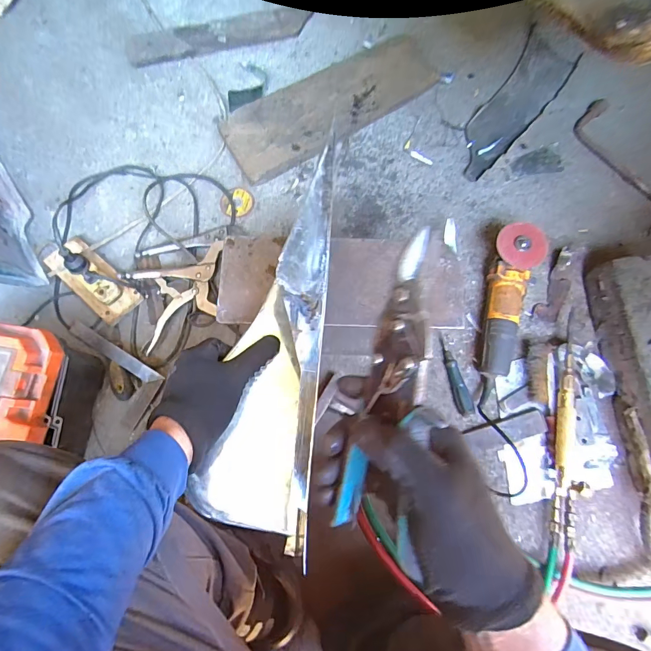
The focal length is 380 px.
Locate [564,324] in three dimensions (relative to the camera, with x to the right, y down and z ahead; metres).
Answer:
(0.466, -0.002, 0.749)

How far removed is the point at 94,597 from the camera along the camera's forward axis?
24.8 centimetres

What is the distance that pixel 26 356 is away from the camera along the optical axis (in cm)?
53.9

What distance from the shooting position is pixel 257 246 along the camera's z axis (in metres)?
0.520

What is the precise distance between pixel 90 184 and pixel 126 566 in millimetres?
815

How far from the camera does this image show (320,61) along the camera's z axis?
0.910 metres

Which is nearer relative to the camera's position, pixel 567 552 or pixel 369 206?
pixel 567 552

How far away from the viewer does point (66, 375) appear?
22.86 inches

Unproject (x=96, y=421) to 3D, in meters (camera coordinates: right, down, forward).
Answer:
(-0.415, 0.175, 0.694)

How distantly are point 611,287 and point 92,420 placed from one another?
38.50 inches

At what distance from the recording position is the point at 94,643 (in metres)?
0.241

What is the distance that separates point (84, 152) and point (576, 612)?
1.318 m

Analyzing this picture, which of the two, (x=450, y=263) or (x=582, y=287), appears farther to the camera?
(x=582, y=287)

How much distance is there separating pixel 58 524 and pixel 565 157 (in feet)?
3.422

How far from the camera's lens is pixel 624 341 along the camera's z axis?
683 millimetres

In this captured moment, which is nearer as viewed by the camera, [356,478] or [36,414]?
[356,478]

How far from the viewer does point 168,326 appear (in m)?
0.744

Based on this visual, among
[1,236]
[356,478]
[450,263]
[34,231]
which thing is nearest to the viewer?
[356,478]

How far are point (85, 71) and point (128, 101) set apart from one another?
14.0 centimetres

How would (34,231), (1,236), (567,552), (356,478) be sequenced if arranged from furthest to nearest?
1. (34,231)
2. (1,236)
3. (567,552)
4. (356,478)

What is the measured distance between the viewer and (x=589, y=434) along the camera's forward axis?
70.3cm

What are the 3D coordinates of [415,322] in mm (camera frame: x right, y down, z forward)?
(65, -2, 277)

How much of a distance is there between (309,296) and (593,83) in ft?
3.081
